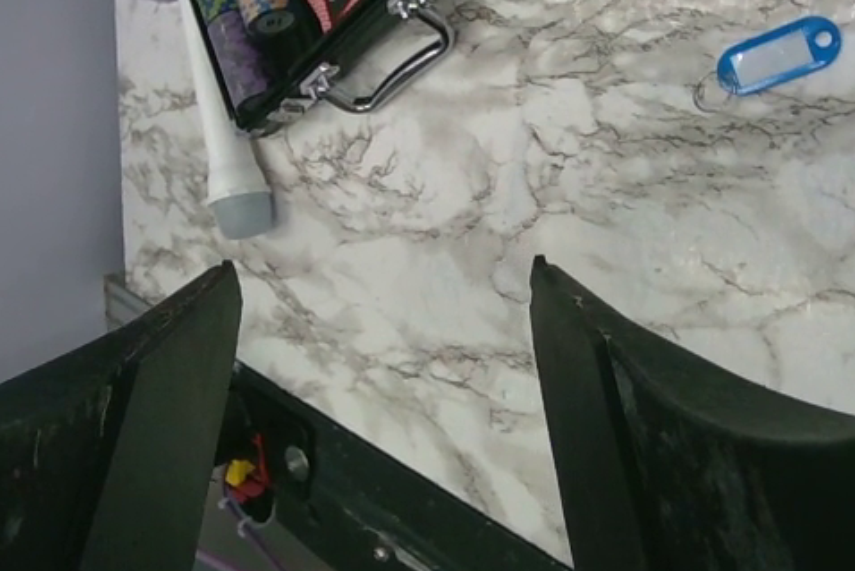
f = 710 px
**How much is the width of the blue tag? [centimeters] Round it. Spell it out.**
two centimetres

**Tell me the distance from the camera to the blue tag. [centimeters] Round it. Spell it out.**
twenty-eight centimetres

